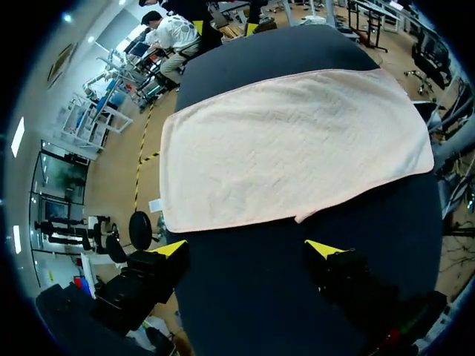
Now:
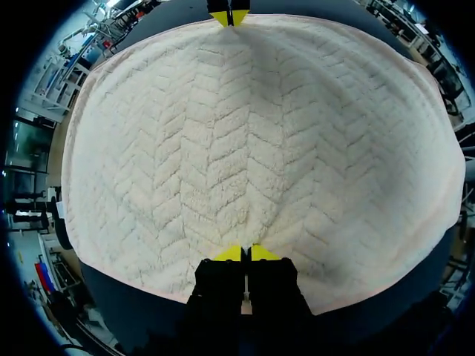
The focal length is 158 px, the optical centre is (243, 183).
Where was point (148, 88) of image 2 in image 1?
[230, 131]
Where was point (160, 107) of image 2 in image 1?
[241, 140]
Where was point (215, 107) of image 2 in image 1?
[266, 139]
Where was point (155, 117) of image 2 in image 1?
[240, 144]
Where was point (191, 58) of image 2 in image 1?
[248, 117]
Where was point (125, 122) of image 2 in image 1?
[221, 147]
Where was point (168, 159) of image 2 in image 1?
[251, 159]
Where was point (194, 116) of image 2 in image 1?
[258, 143]
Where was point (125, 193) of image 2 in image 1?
[229, 177]
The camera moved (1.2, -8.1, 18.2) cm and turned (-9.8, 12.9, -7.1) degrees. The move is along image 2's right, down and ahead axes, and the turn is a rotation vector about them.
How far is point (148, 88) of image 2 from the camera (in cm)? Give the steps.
In image 1: (230, 131)
Lens distortion: too large to triangulate
Depth ≈ 11.5 cm
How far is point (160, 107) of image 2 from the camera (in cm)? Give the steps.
In image 1: (241, 140)
Lens distortion: too large to triangulate
Depth ≈ 11.1 cm
